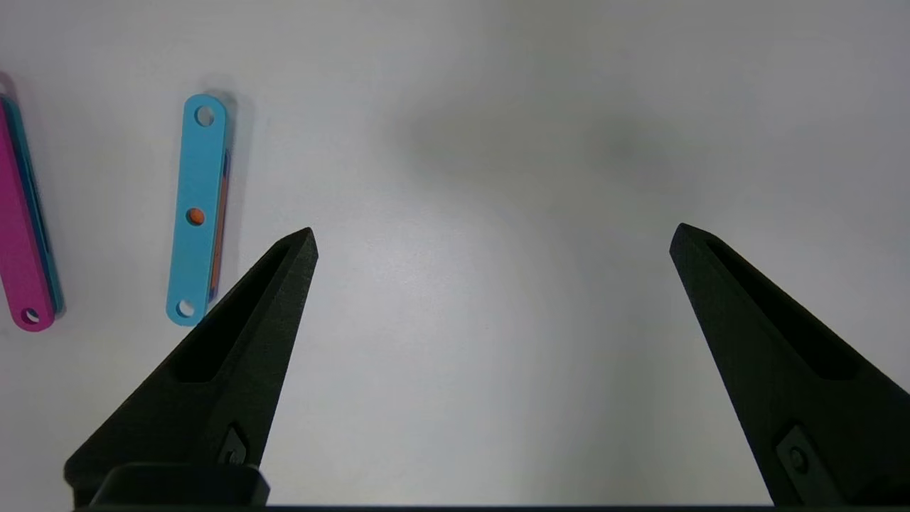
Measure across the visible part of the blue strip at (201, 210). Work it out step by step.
Actual span ≈ 2.1 cm
Edge pixels: (176, 208), (218, 212)
Apparent span = √((218 − 176)² + (212 − 208)²) = 42 px
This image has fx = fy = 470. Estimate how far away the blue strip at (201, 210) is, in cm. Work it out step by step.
Distance from the camera = focal length × actual span / apparent span = 470 × 2.1 / 42 = 23.5 cm
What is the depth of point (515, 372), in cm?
26.7
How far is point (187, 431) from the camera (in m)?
0.069
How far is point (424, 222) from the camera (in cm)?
24.8
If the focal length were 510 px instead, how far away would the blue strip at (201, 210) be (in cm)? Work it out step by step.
Distance from the camera = focal length × actual span / apparent span = 510 × 2.1 / 42 = 25.5 cm
